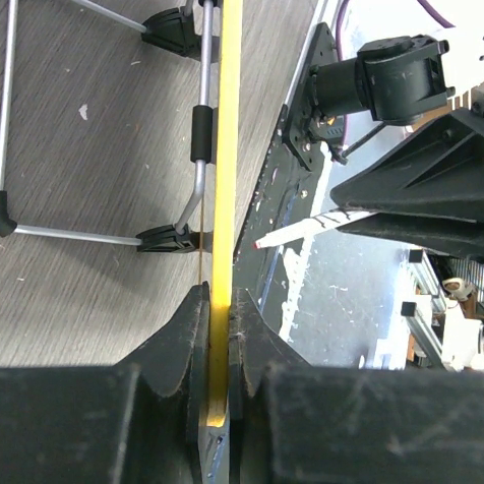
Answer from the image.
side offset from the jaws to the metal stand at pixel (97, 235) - left by 8.1 centimeters
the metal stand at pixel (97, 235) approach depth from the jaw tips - 11.1 centimeters
